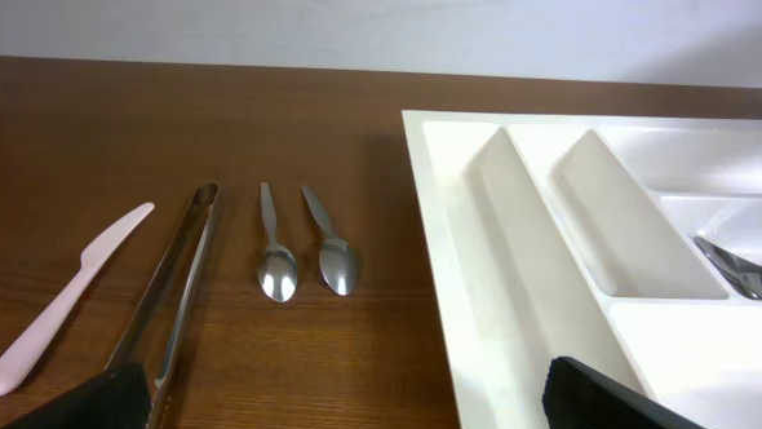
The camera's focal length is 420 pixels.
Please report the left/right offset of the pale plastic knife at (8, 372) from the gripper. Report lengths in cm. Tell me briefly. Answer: Looks like 19.5 cm to the left.
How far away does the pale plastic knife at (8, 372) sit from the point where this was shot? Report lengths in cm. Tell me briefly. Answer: About 23.7 cm.
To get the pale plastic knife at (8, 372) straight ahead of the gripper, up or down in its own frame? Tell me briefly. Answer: It's down.
